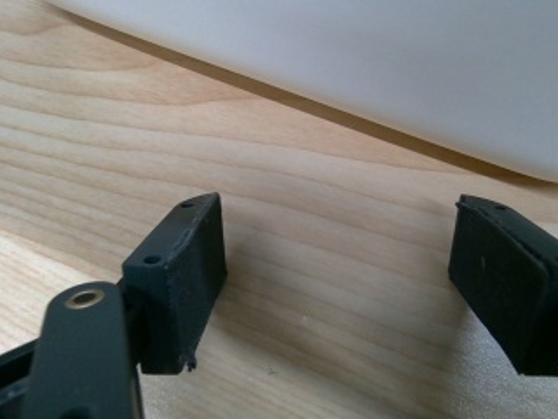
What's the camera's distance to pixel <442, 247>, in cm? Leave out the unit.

10.7

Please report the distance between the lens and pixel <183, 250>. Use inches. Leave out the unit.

2.8

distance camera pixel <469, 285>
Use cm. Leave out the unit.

8.5

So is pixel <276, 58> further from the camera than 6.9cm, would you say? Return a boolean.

True

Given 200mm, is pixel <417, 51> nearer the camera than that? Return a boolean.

True

